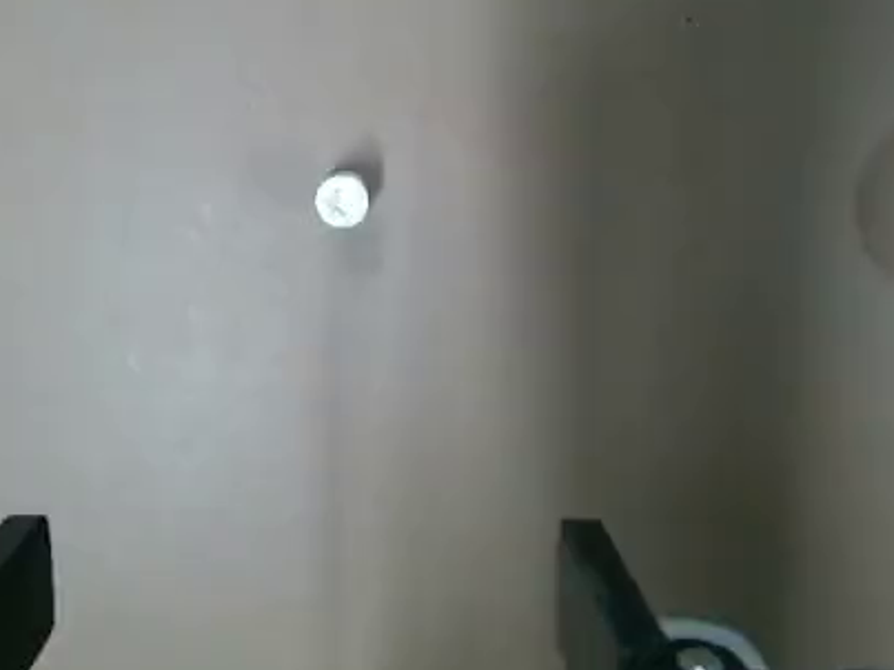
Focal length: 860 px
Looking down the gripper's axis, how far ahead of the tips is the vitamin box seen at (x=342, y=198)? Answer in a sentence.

The forward offset of the vitamin box seen at (x=342, y=198) from the gripper's fingertips along the approach axis is 40.0 centimetres.

